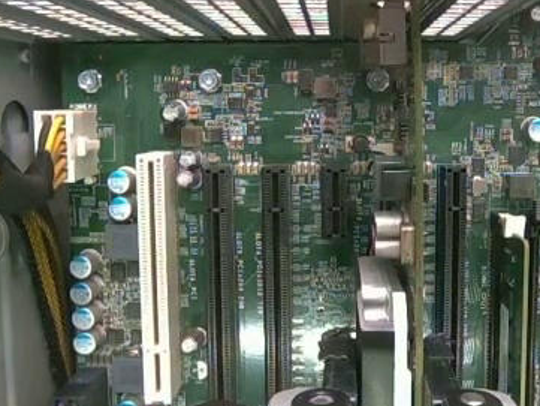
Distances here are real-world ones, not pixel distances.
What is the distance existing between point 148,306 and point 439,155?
11.2 centimetres

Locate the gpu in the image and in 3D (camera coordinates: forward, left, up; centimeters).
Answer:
[383,346], at (13.0, -2.5, -3.2)

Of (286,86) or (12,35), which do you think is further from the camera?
(286,86)

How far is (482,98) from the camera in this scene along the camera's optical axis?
196 millimetres

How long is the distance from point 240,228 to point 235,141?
0.03 meters

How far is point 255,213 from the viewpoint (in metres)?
0.21

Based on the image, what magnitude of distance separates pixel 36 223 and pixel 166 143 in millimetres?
48

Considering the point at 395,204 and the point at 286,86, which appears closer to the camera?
the point at 395,204

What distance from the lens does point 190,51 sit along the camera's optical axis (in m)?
0.21

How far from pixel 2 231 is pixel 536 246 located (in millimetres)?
170

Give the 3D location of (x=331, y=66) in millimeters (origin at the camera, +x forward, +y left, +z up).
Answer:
(201, -21, 47)

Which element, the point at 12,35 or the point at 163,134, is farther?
the point at 163,134

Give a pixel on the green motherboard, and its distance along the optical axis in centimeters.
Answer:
[278,125], 20.6 centimeters

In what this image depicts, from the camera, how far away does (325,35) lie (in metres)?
0.19

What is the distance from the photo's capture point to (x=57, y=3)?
136 mm

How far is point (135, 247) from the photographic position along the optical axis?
213mm

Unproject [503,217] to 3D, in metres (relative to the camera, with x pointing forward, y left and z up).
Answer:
(0.186, -0.077, -0.005)

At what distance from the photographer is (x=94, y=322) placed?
22.0cm

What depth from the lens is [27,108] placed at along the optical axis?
204 millimetres
